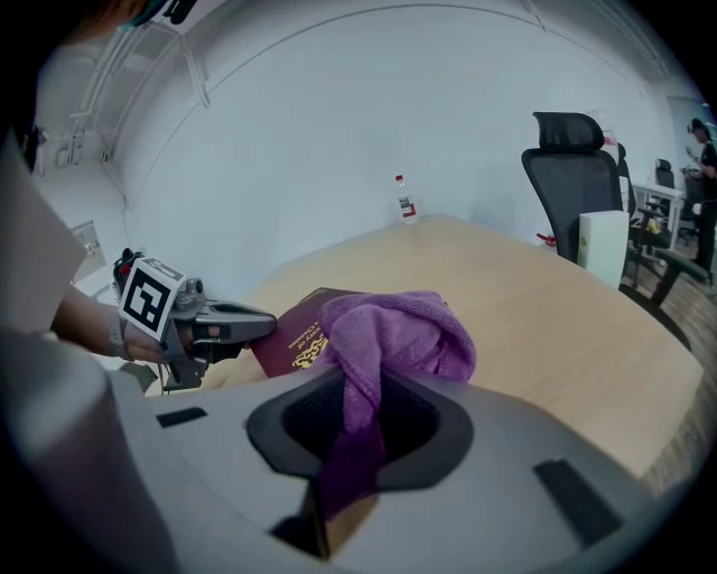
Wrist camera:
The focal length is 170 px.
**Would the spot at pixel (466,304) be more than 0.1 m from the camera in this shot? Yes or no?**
Yes.

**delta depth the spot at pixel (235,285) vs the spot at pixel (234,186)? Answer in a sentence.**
Along the optical axis, the spot at pixel (235,285) is offset behind the spot at pixel (234,186) by 0.306 m.

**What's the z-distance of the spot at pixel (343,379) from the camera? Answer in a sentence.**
Looking through the camera, the spot at pixel (343,379) is about 0.089 m away.

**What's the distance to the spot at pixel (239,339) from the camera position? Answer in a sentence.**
The distance from the camera to the spot at pixel (239,339) comes out to 0.179 m.

